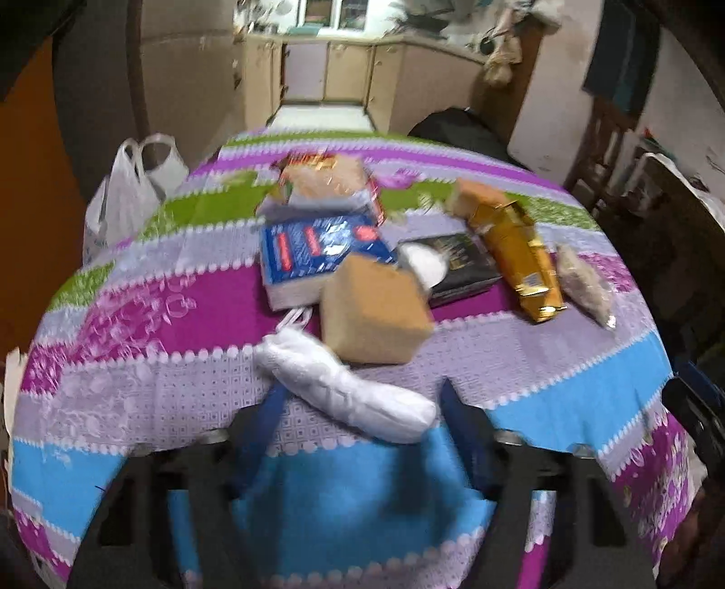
Q: pixel (597, 255) vs pixel (156, 319), which is further away
A: pixel (597, 255)
Q: What's the depth of pixel (379, 491) in this frame? Answer in inches.
A: 4.2 inches
Q: Give me the depth of pixel (467, 354). Answer in inches.
A: 6.1 inches
Q: Let me know whether pixel (460, 382) is farther from the camera than 2 inches.
A: yes
Q: Give an estimate of the distance between pixel (597, 255) and pixel (156, 319). Answer in inches.
A: 18.0 inches
Q: Depth reading at pixel (293, 201)? Answer in inches.
A: 7.1 inches
